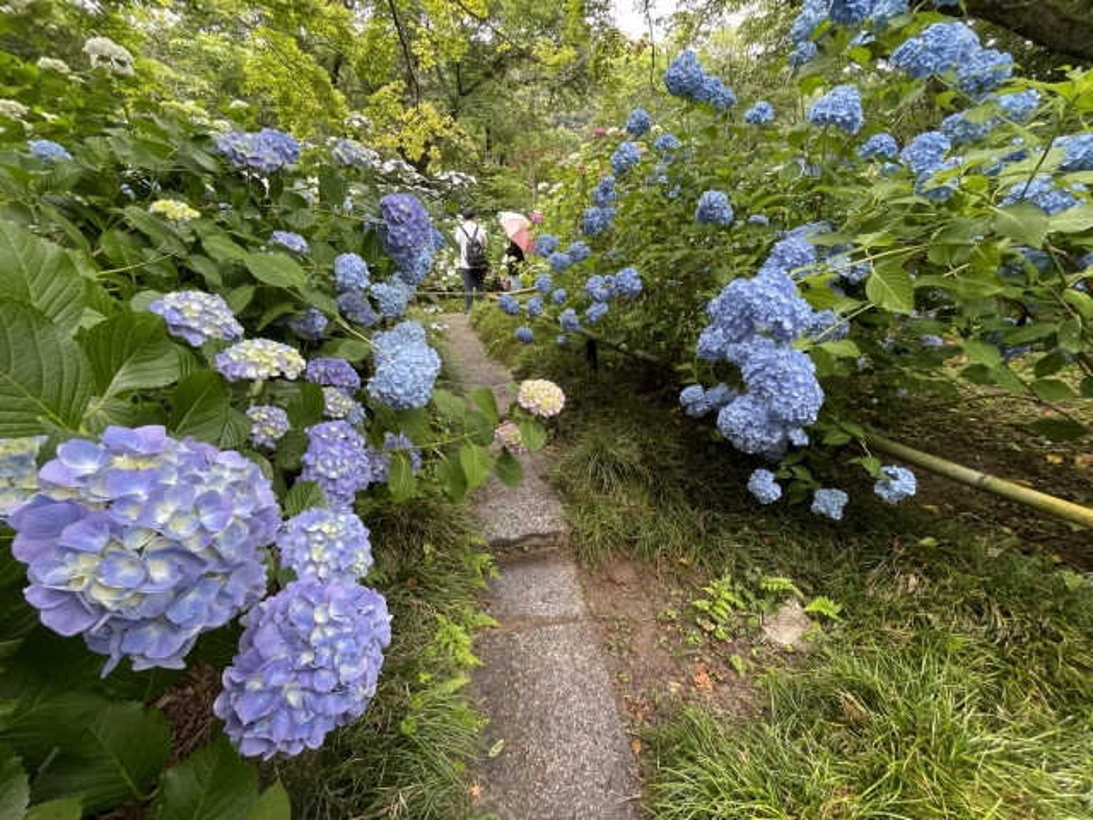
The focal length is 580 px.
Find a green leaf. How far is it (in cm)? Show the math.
Pixel: (130, 354)
Edges: (87, 354), (176, 356)
Size in the image = sqrt((176 - 87)**2 + (356 - 354)**2) = 89 px
Physical size ~ 9.1 cm
Depth = focal length * physical size / size in the image = 580 * 9.1 / 89 = 59.3 cm
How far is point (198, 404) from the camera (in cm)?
64.2
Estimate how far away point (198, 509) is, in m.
0.521
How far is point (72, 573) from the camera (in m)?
0.485
